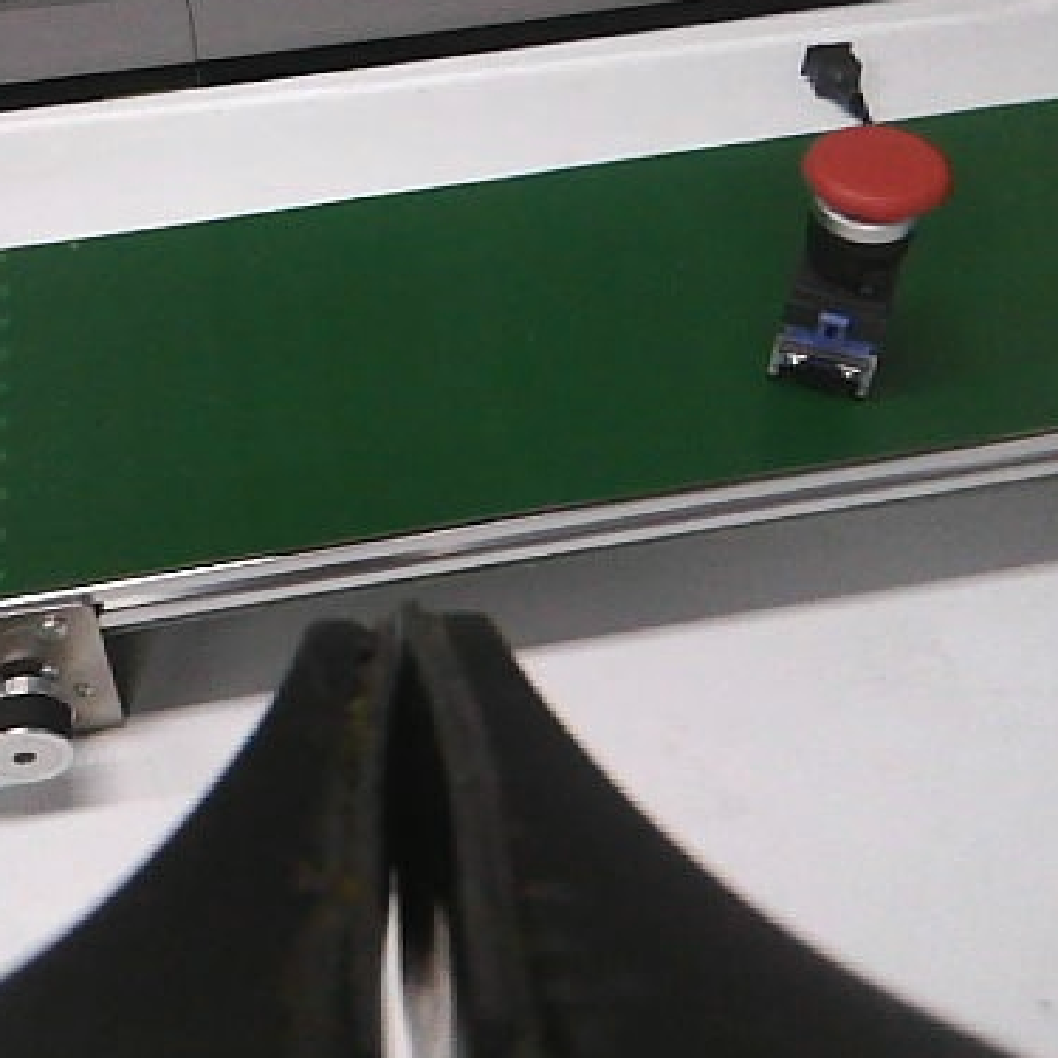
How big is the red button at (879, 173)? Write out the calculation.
Real size ≈ 3.8 cm
Endpoints: (805, 173), (949, 173)
Size in the image = 949 - 805 = 144 px
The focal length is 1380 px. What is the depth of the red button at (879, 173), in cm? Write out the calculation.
Depth = focal length × real size / size in the image = 1380 × 3.8 / 144 = 36.4 cm
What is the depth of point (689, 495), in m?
0.40
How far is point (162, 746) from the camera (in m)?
0.43
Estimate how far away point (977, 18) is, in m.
0.67
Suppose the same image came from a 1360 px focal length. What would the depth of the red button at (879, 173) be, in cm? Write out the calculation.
Depth = focal length × real size / size in the image = 1360 × 3.8 / 144 = 35.9 cm
